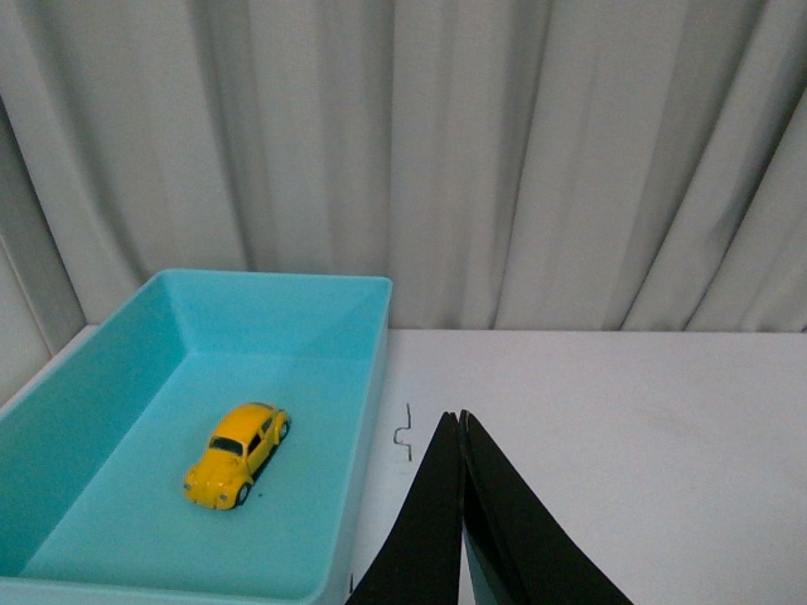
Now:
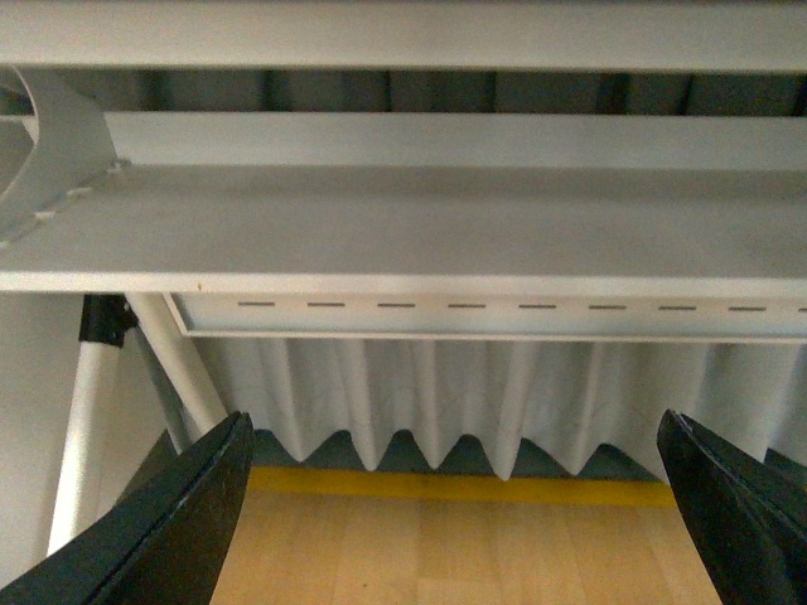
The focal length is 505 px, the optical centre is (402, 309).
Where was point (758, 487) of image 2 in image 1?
on the gripper
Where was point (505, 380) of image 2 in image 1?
hidden
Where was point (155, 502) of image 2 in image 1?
on the gripper
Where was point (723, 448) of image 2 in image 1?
on the gripper
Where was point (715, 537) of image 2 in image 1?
on the gripper
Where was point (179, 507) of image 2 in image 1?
on the gripper
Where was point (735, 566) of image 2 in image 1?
on the gripper
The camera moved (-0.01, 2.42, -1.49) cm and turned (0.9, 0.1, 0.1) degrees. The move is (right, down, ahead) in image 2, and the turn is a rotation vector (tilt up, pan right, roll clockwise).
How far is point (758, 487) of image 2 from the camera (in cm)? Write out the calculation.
Same point in image 1: it moves with the camera, so can't triangulate
Depth by eye ≈ 7.4 cm
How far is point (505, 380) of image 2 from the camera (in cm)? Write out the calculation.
Same point in image 1: hidden, so can't triangulate
Depth by eye ≈ 79.4 cm
